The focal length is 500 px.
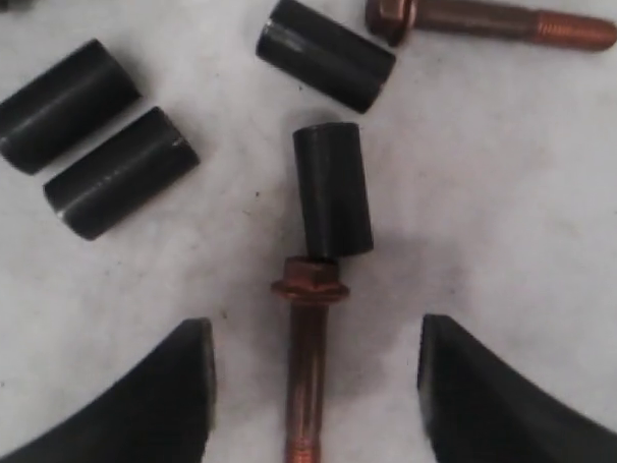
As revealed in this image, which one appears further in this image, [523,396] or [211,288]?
[211,288]

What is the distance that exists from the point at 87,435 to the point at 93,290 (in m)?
0.06

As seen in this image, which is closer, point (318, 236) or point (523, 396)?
point (523, 396)

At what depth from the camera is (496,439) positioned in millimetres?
70

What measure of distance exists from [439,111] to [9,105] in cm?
10.7

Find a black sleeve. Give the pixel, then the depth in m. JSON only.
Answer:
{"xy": [333, 189], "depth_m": 0.122}

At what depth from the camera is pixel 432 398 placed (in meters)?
0.10

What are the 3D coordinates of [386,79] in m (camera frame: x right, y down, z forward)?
(0.020, -0.038, 0.125)

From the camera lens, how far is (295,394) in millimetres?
135

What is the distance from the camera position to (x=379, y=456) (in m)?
0.14

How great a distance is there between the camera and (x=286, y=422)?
0.14 metres

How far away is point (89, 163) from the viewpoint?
0.376 ft

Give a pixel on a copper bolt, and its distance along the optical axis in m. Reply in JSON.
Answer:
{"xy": [307, 389], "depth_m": 0.134}

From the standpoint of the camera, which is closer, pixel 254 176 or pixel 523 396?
pixel 523 396

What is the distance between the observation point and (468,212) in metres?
0.14

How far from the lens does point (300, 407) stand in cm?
13.4

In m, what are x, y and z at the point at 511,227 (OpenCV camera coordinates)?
(0.058, -0.001, 0.143)

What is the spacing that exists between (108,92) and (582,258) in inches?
5.29

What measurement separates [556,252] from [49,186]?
13.4 cm
